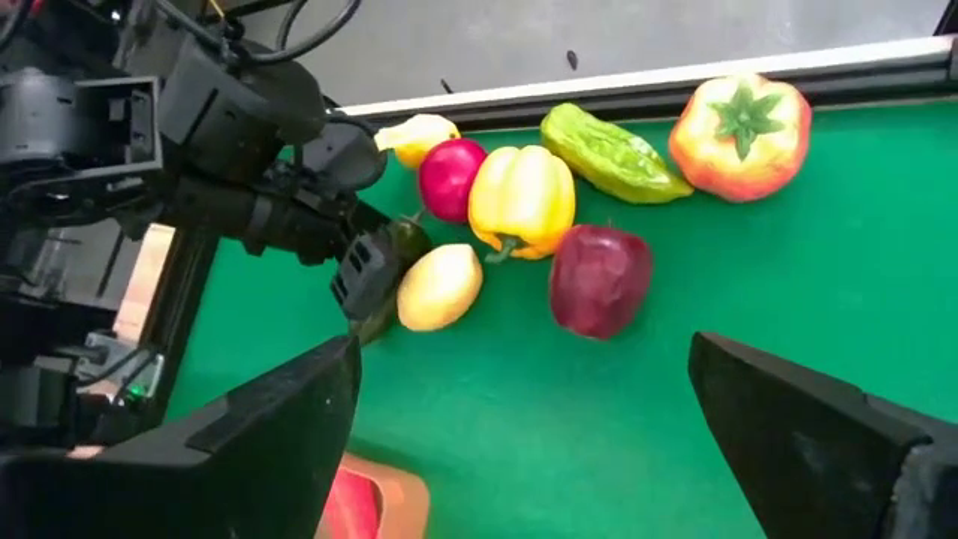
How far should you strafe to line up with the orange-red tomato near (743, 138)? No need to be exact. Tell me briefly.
About 141 mm to the right, I think.
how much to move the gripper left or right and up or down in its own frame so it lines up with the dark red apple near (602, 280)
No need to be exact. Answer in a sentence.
It's 61 mm to the right and 59 mm down.
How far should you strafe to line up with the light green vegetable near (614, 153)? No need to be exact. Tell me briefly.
About 78 mm to the right, I think.
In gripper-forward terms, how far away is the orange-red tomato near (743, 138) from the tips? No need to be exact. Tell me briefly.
205 mm or so.
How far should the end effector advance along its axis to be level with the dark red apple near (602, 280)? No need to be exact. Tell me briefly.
193 mm from the fingertips.
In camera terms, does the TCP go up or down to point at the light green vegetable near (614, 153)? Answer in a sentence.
It's up.
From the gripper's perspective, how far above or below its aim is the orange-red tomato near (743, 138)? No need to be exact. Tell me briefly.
28 mm up in the wrist view.
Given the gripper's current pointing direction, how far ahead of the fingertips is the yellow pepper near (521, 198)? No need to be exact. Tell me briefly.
Approximately 245 mm.
